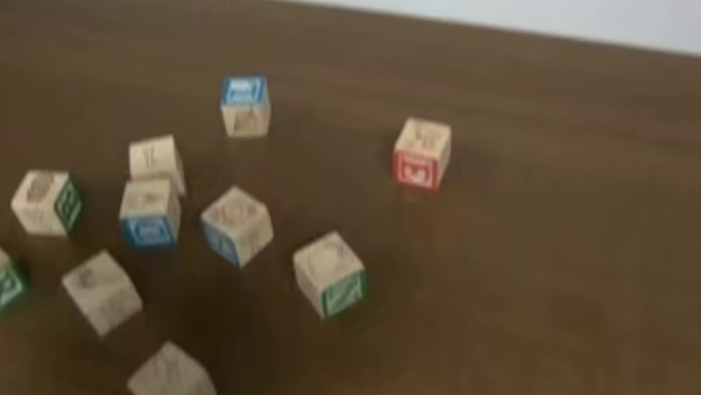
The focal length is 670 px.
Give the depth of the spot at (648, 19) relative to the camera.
Estimated at 53.1 cm.
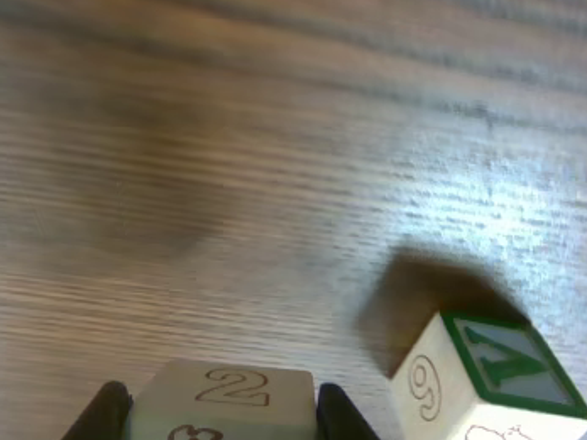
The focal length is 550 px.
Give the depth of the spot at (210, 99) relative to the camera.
Estimated at 11.0 cm.
